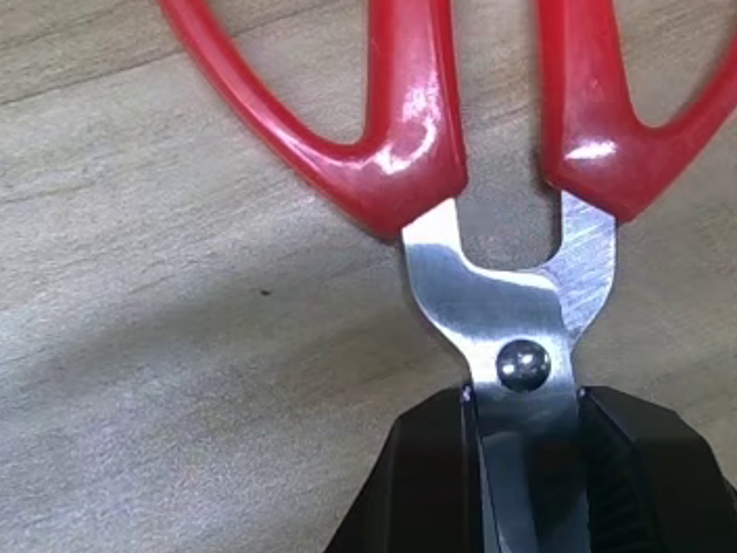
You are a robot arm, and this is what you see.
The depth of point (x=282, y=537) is 4.2 inches.
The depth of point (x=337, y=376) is 4.2 inches.
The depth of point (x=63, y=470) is 4.2 inches.
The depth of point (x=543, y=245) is 4.1 inches.
